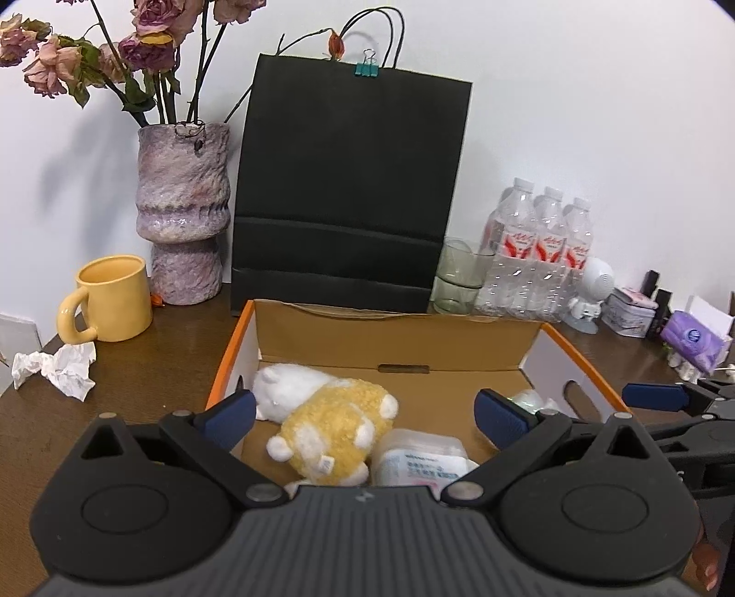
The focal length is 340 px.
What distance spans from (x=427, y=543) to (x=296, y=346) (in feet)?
1.009

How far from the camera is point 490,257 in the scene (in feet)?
1.608

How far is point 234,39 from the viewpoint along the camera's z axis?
0.357 metres

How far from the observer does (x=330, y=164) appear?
0.364m

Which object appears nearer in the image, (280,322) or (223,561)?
(223,561)

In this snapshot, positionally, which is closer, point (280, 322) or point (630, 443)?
point (630, 443)

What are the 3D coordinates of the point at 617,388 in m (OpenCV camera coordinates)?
(0.363, 0.115, 0.388)

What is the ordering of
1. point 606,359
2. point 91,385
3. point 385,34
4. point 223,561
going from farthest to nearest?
point 606,359
point 385,34
point 91,385
point 223,561

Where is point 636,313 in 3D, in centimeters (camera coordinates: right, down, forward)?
(54.8, 1.0, 53.8)

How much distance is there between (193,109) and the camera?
0.308m

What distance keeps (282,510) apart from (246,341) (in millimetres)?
241

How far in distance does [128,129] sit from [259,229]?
0.320m

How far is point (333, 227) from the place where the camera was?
39.4 cm

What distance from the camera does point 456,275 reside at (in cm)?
49.9

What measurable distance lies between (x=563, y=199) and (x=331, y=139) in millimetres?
414

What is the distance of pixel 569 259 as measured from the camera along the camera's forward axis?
19.66 inches

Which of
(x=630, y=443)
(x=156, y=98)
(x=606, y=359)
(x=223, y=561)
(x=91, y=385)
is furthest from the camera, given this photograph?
(x=606, y=359)

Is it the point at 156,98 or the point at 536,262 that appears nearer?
the point at 156,98

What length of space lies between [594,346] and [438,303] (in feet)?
0.969

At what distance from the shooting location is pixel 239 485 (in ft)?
0.197

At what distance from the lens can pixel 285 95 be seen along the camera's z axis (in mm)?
325

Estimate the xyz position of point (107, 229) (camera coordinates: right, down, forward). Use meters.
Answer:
(-0.448, -0.137, 0.460)

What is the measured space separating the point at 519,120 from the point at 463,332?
1.186ft
